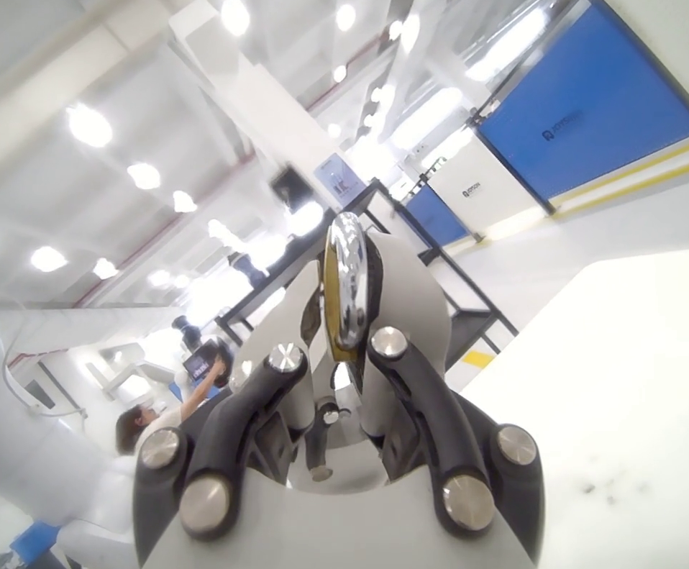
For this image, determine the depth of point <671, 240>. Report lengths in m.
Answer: It's about 1.501 m away.
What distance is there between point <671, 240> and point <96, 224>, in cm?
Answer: 467.2 cm
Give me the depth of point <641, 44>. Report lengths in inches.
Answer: Depth: 64.9 in.
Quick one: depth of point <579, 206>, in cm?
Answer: It's about 271.7 cm away.
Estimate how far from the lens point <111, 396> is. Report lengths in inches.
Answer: Roughly 189.8 in from the viewpoint.
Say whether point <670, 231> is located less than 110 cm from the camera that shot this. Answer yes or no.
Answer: no
